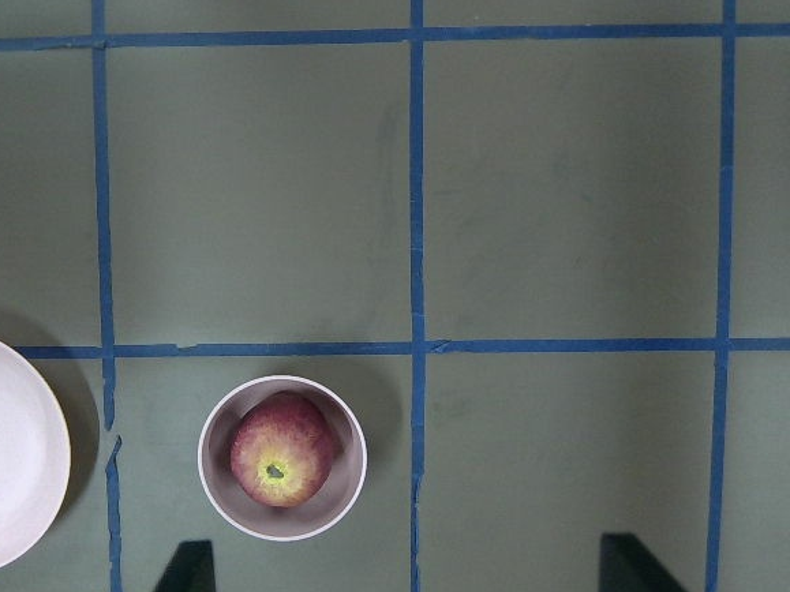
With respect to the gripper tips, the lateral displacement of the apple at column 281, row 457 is 2.6 in to the left.
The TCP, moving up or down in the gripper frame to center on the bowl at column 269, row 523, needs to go 4.7 in down.
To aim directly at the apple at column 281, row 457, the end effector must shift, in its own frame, down.
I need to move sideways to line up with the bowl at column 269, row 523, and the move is 3.1 in to the left.
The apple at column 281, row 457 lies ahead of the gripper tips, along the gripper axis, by 10.5 in.
